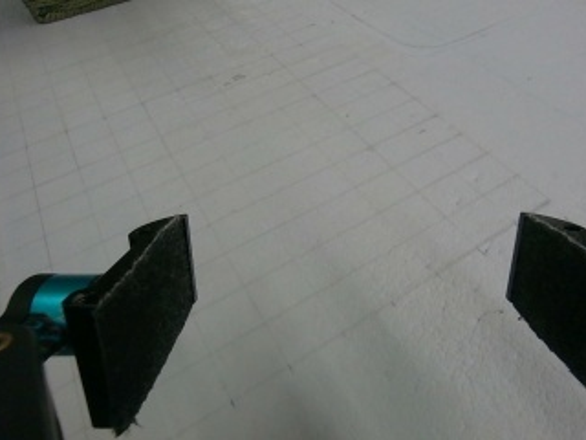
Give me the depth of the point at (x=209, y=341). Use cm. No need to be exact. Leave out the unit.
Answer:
16
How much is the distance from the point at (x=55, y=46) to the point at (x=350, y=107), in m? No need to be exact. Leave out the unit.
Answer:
0.24
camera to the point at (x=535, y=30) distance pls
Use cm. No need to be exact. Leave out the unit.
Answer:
28
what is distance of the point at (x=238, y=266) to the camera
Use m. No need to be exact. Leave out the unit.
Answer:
0.18
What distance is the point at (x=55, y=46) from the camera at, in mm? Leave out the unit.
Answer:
316
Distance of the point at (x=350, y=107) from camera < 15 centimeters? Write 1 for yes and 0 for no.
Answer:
0
